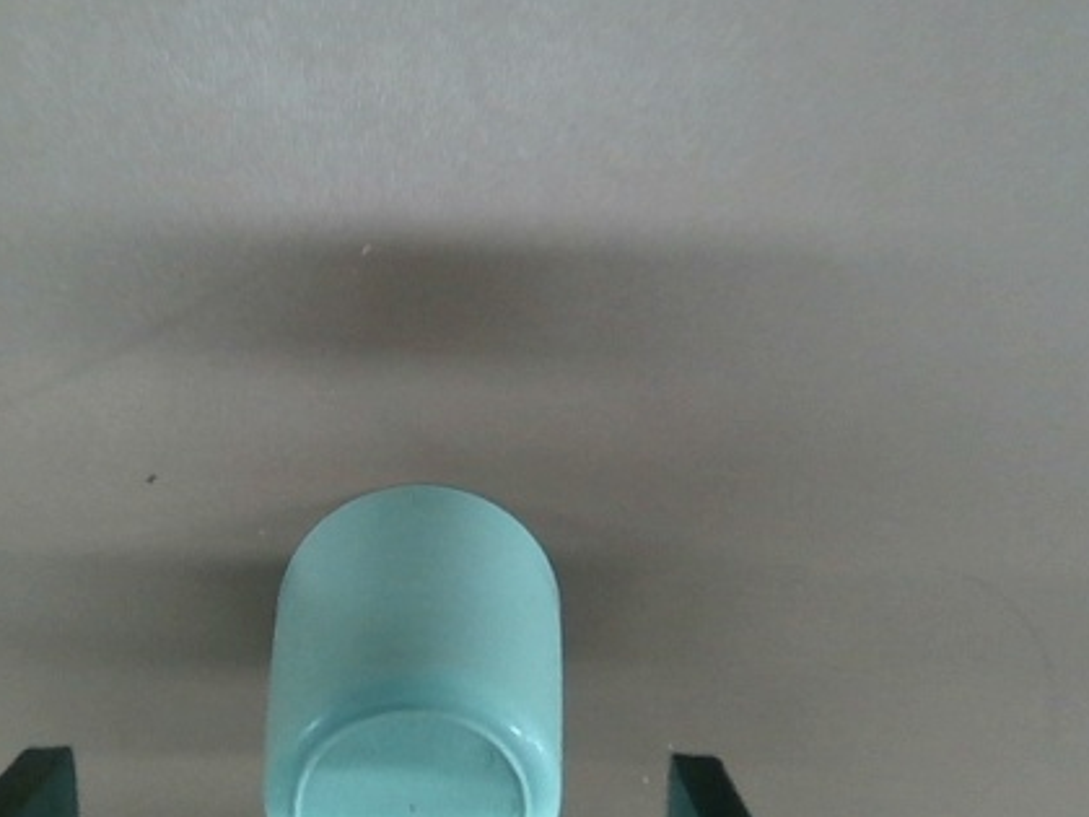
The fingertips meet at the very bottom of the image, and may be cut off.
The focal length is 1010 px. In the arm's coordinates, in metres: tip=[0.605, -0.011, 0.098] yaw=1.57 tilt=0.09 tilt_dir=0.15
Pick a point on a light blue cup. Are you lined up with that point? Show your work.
Light blue cup: at (418, 701)
Where the gripper would land: (387, 731)
Error right in the image ≈ 0.005 m
Error up in the image ≈ 0.004 m
Image right, in the arm's axes = (cos(yaw), sin(yaw)) = (cos(1.57), sin(1.57)) = (0.001, 1.000)
Image up, in the arm's axes = (-sin(yaw), cos(yaw)) = (-1.000, 0.001)
Move = error right × image right + error up × image up = 0.005 × (0.001, 1.000) + 0.004 × (-1.000, 0.001) = (-0.004, 0.005) m
New position = tip + move = (0.605, -0.011) + (-0.004, 0.005) = (0.601, -0.006) m
Length of the move = √((-0.004)² + 0.005²) = 0.006 m
Lined up (within 0.02 m)? 0.006 < 0.02, so yes
